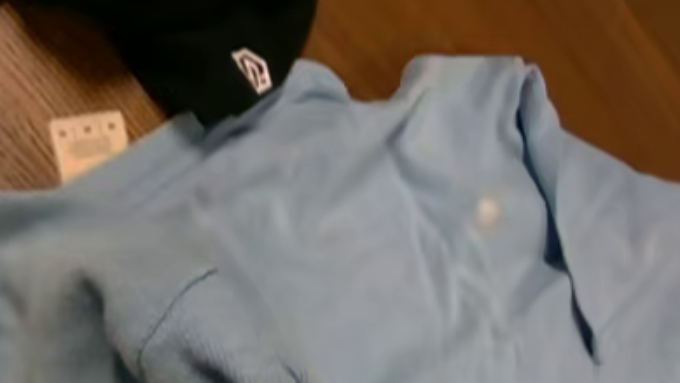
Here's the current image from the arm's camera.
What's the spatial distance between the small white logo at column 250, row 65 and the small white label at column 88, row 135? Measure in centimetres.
6.7 cm.
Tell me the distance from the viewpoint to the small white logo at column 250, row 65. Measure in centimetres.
22.2 cm.
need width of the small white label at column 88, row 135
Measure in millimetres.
26 mm.
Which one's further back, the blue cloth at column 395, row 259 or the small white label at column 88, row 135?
The blue cloth.
